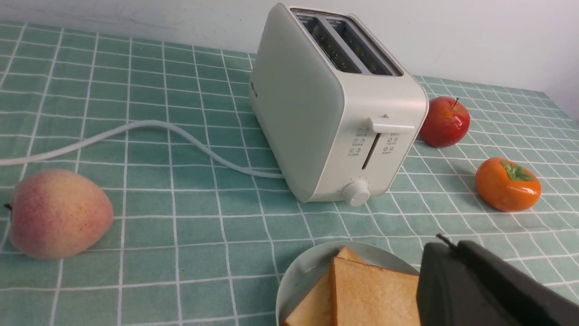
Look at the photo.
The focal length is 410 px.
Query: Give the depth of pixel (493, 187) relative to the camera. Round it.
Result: 58 cm
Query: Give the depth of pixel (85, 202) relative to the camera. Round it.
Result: 33 cm
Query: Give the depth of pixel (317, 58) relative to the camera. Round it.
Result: 42 cm
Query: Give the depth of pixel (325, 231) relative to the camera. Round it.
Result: 48 cm
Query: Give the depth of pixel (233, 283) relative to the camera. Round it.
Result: 38 cm
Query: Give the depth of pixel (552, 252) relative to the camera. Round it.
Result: 60 cm
